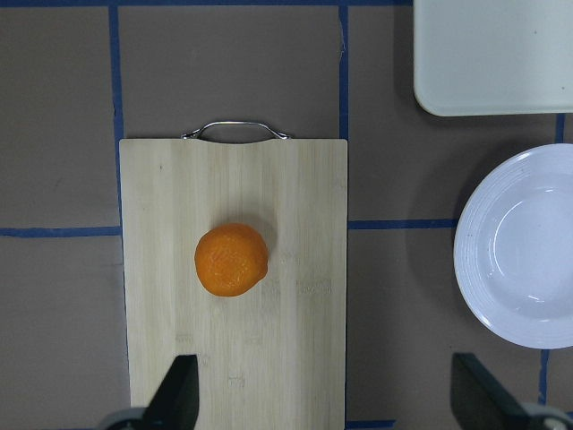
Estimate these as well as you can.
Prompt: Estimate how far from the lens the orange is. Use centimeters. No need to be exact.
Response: 39 centimeters

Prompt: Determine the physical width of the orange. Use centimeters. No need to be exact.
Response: 7 centimeters

